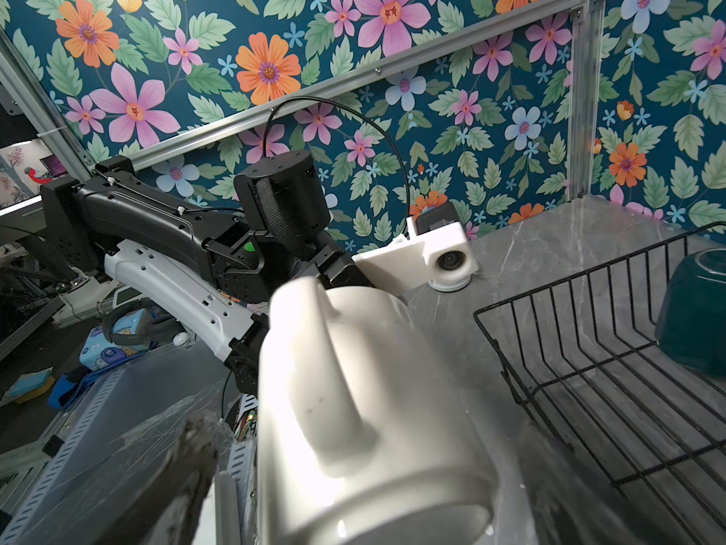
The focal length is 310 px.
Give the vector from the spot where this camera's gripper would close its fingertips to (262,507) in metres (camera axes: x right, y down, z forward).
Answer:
(-0.032, 0.024, 0.005)

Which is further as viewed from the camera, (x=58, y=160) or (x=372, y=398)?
(x=58, y=160)

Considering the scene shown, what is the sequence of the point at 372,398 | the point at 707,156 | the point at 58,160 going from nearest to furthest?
the point at 372,398 → the point at 707,156 → the point at 58,160

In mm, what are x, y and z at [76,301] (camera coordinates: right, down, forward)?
(-984, 92, 1055)

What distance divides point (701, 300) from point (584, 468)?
380 millimetres

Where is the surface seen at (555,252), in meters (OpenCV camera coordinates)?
(0.381, -0.038, 0.603)

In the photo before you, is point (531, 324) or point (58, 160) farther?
point (58, 160)

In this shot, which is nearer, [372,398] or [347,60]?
[372,398]

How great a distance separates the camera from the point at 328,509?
8.3 cm

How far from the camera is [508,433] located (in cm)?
37.9

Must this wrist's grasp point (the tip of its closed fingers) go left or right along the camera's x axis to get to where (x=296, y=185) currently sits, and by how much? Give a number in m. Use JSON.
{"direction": "left", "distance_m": 0.051}

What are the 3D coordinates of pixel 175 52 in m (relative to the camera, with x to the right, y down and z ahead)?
(-0.337, -0.372, 0.536)

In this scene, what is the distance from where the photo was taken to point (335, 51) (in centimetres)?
57.4

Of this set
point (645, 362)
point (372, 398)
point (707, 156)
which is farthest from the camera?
point (707, 156)

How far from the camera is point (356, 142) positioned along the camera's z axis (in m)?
0.659

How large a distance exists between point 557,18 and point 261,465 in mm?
858

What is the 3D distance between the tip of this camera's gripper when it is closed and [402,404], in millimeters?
16

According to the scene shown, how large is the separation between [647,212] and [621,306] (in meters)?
0.303

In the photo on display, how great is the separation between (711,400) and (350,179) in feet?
2.091

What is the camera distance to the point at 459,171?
72.5 centimetres

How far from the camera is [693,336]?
333 mm

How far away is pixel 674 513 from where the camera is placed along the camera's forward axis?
27.3cm

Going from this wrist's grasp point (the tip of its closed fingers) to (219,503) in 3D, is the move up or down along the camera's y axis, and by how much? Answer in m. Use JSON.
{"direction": "down", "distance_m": 0.204}

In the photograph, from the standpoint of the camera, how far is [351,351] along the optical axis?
106mm

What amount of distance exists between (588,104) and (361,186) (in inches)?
20.69

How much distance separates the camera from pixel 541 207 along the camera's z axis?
0.804 metres

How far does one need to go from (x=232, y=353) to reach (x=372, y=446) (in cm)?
37.1
